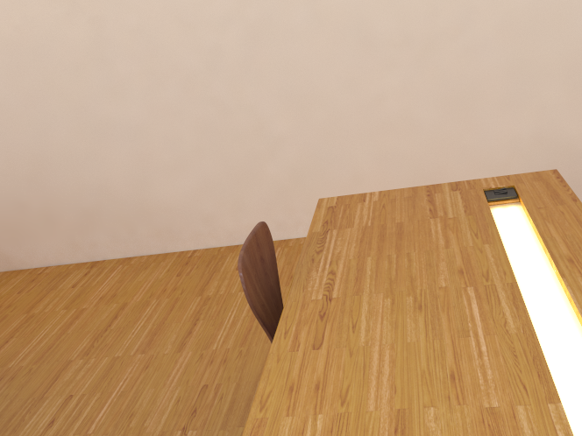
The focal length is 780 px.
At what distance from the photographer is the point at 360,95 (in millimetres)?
3891

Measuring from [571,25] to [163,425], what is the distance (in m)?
2.59

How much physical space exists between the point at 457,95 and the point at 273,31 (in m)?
0.95

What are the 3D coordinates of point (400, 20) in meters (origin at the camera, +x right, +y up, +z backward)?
(0.52, 0.94, -3.76)

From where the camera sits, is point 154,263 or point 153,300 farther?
point 154,263

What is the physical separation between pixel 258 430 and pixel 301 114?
9.17 feet

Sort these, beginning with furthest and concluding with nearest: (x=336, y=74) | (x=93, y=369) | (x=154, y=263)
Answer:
(x=154, y=263) > (x=336, y=74) > (x=93, y=369)

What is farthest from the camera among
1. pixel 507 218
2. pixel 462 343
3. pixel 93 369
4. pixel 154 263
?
pixel 154 263

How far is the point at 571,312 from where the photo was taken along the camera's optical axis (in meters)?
1.58

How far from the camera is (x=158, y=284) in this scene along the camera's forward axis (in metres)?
3.82

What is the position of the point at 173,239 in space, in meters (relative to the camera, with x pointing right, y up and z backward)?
(-0.65, -0.12, -4.27)

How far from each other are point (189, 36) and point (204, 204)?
0.88 m

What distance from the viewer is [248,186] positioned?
4116mm

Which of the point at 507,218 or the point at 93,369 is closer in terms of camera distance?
the point at 507,218

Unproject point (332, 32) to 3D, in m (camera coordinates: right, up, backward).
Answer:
(0.20, 0.90, -3.81)

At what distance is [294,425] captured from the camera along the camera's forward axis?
4.28 feet

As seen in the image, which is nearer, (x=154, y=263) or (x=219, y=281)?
(x=219, y=281)

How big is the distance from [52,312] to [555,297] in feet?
8.75

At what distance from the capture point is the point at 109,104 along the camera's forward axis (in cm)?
407

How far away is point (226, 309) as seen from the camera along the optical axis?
11.1 feet

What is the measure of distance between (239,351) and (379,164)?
1.44 meters

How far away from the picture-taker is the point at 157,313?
3.46 m

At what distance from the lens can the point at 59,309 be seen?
372cm
